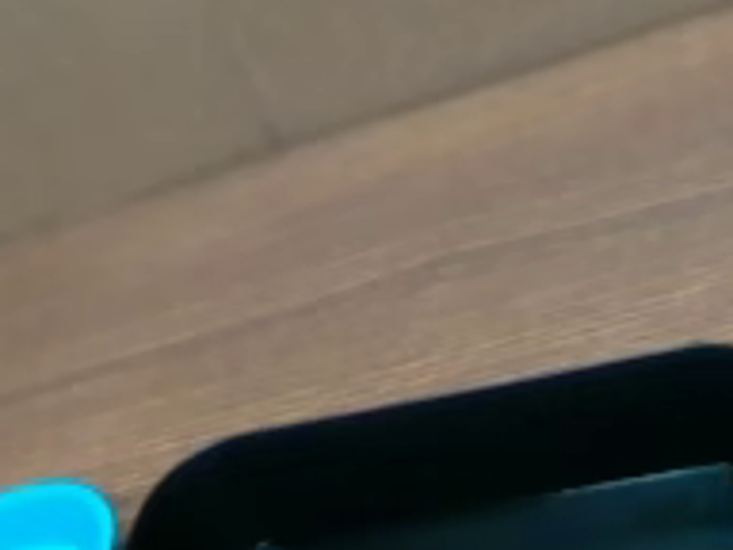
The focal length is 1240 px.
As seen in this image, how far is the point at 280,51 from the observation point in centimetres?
61.8

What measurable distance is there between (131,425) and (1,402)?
91 mm

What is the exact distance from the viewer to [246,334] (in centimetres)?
51.5

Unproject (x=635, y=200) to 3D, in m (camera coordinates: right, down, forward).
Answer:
(0.106, -0.029, 0.480)

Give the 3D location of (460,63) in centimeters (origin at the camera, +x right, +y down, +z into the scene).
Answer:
(4.8, -10.7, 61.5)

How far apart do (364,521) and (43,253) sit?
0.344 meters

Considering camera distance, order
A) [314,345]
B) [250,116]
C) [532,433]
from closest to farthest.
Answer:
[532,433]
[314,345]
[250,116]

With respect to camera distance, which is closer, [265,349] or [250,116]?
[265,349]

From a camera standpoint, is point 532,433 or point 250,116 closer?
point 532,433

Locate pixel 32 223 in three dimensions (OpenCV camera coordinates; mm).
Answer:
(-183, -30, 694)

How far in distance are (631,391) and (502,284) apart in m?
0.134

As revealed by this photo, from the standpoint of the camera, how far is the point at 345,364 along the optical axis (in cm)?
46.8

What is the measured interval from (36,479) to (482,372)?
0.592ft

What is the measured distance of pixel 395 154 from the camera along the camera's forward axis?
0.602m

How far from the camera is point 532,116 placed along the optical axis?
1.884 ft

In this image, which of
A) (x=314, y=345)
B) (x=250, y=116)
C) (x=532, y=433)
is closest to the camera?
(x=532, y=433)

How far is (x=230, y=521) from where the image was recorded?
38.4 centimetres

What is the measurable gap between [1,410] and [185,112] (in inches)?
7.16

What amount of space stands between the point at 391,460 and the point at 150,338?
0.674 ft

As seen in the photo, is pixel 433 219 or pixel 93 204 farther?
pixel 93 204

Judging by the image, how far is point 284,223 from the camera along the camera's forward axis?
1.922 ft

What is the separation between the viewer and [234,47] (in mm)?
619

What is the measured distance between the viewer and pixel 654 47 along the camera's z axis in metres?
0.583
